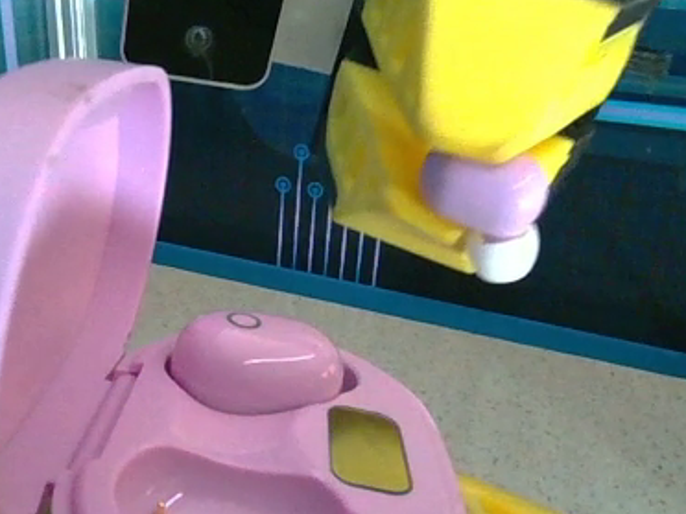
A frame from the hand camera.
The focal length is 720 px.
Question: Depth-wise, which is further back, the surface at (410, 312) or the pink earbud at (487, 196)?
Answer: the surface at (410, 312)

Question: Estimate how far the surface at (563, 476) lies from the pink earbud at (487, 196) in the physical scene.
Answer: 450 millimeters

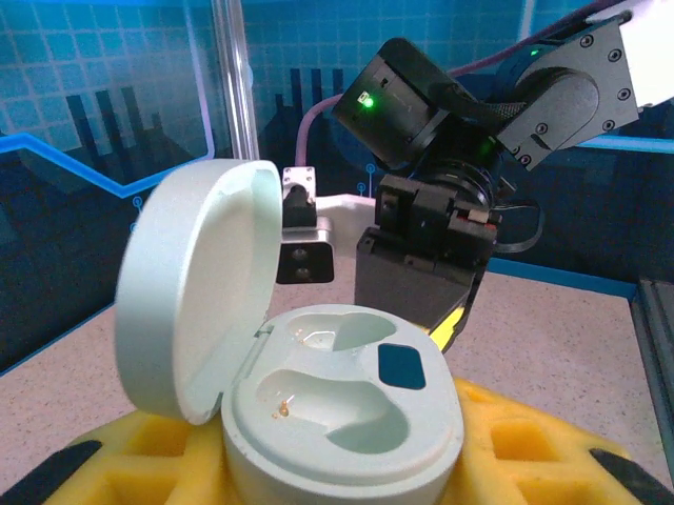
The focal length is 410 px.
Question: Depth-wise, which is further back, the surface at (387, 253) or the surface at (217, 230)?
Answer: the surface at (387, 253)

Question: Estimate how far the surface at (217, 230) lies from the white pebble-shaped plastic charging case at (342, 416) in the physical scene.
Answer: 38 millimeters

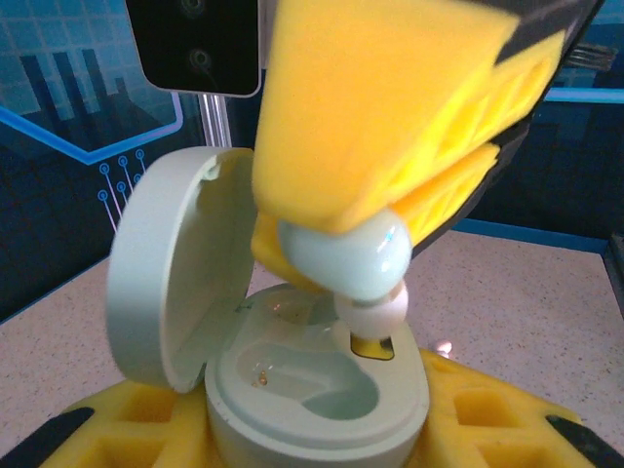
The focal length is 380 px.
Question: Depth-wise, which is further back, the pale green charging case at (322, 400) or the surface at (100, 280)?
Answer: the surface at (100, 280)

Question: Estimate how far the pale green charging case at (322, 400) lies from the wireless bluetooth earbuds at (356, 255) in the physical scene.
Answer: 26 millimeters

